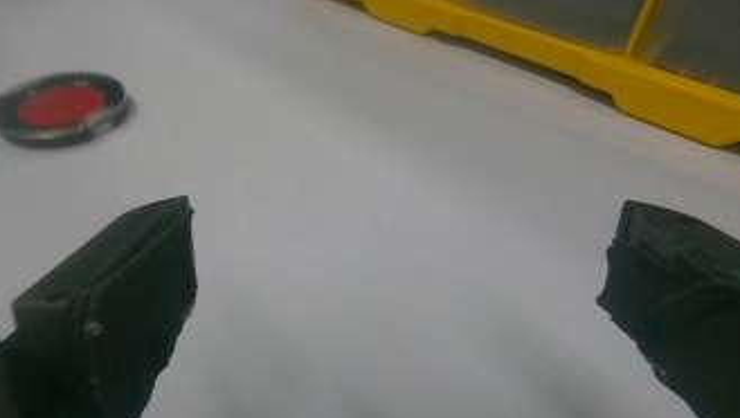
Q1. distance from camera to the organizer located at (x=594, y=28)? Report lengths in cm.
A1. Roughly 27.7 cm.

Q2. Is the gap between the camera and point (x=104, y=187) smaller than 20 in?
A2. Yes.

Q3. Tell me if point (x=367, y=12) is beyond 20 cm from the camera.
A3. Yes.

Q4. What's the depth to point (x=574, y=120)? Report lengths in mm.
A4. Roughly 269 mm.

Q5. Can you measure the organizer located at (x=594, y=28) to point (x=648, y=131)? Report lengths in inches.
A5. Roughly 2.6 in.

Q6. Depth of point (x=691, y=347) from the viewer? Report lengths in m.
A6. Roughly 0.076 m.

